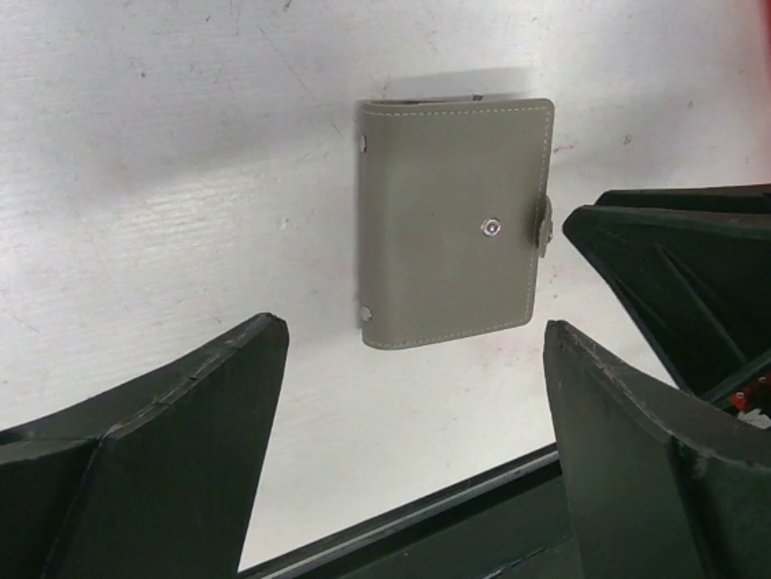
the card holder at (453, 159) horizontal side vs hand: right
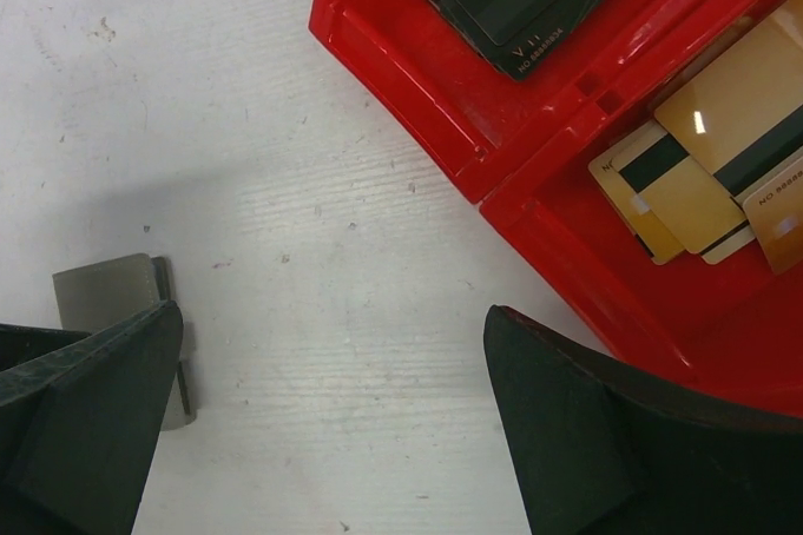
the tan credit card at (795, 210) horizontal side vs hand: right
